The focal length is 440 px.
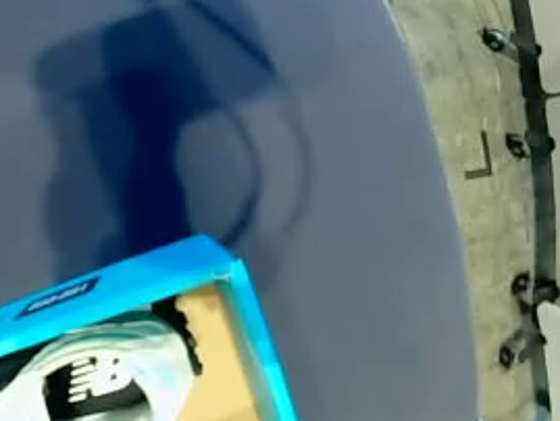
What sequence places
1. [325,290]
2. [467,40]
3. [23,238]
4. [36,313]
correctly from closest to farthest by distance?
[36,313], [23,238], [325,290], [467,40]

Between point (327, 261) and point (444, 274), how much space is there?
0.128 m

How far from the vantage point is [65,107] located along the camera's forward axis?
31.4 cm

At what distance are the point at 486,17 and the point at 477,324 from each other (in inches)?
41.65

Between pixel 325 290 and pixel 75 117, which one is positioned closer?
pixel 75 117

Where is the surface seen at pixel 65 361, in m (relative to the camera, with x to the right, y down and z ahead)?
(-0.131, 0.092, 0.237)

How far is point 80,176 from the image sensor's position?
1.046 ft

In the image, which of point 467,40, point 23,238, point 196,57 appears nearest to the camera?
point 23,238

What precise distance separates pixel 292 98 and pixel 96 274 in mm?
212

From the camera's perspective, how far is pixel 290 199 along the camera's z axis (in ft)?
1.197

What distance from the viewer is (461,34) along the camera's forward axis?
52.00 inches

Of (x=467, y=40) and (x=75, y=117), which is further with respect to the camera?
(x=467, y=40)

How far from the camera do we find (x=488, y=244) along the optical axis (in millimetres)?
1364

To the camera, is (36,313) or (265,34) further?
(265,34)

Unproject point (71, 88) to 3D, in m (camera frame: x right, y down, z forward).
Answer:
(-0.159, -0.103, 0.315)

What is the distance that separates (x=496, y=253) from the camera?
1.376 m

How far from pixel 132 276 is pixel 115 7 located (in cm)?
22.9

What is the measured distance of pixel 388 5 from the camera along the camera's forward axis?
15.44 inches

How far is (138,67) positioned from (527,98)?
152.4cm

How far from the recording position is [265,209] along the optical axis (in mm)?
359

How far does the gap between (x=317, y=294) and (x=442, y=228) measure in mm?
143

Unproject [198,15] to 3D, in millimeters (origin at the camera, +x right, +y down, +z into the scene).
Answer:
(-59, -165, 341)

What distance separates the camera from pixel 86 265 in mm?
321
